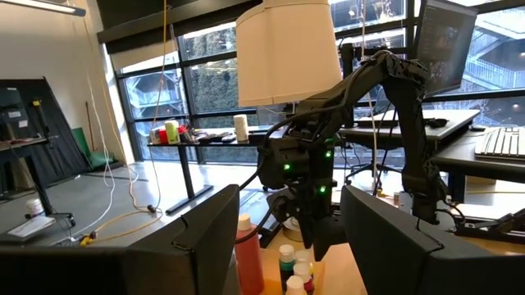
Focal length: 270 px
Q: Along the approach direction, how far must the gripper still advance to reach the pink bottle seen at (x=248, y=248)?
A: 31.1 cm
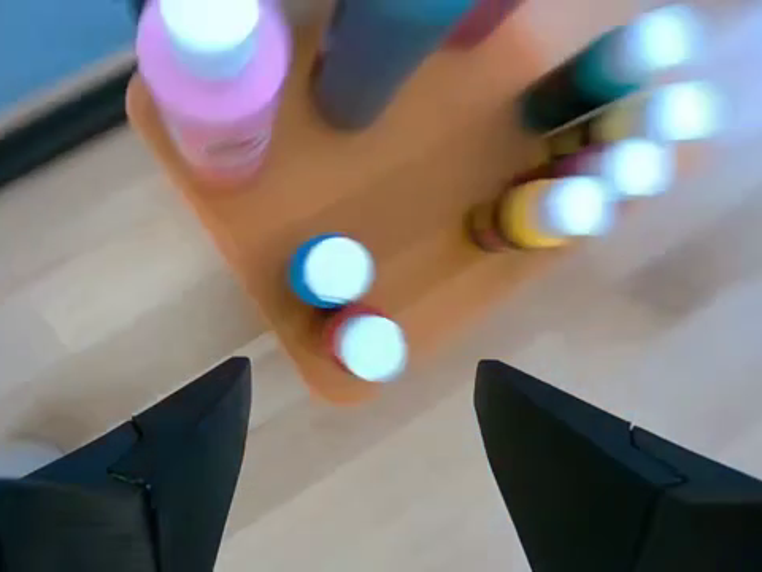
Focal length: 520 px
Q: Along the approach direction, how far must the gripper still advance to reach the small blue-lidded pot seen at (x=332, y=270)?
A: 10.3 cm
